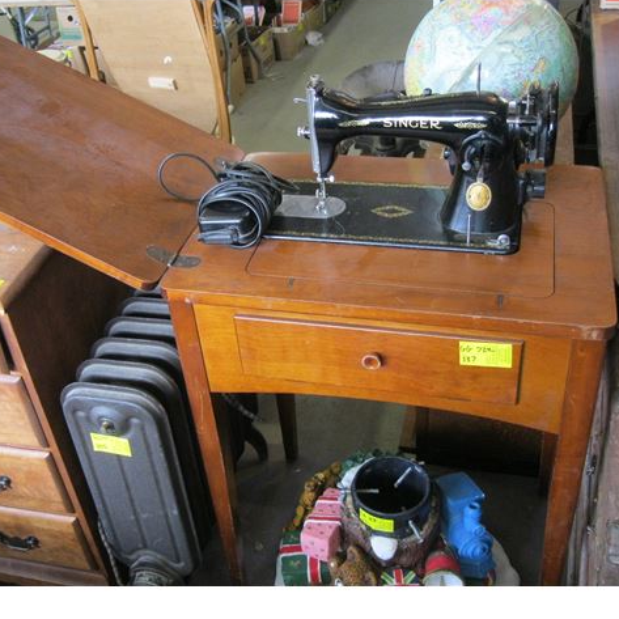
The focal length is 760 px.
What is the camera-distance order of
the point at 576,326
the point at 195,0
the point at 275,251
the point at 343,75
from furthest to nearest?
1. the point at 343,75
2. the point at 195,0
3. the point at 275,251
4. the point at 576,326

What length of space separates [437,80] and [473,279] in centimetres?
58

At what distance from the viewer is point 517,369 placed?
43.7 inches

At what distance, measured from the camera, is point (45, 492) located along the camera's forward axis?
150 centimetres

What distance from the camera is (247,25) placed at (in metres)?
4.48

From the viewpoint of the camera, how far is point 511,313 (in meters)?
1.05

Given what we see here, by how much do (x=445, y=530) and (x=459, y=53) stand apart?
96 centimetres

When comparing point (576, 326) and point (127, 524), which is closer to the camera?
point (576, 326)

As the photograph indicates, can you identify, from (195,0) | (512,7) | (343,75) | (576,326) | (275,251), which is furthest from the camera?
(343,75)

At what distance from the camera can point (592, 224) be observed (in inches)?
48.4

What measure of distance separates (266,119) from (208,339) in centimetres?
278

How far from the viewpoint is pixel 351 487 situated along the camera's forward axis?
155 centimetres

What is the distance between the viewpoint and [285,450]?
6.57ft

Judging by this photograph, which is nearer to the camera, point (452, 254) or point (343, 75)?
point (452, 254)

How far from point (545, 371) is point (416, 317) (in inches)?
8.0

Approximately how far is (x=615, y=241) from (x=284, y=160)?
621 mm

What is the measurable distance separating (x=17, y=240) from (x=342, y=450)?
1033 mm

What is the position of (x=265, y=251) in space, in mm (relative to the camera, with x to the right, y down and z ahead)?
(-72, -93, 1226)

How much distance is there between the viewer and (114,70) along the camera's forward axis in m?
2.78

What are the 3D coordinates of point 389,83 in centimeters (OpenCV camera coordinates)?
(25, -72, 241)

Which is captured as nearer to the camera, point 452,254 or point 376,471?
point 452,254

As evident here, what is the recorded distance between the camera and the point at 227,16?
4.23m

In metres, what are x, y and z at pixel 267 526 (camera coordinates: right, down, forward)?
(-0.10, 0.52, 1.86)
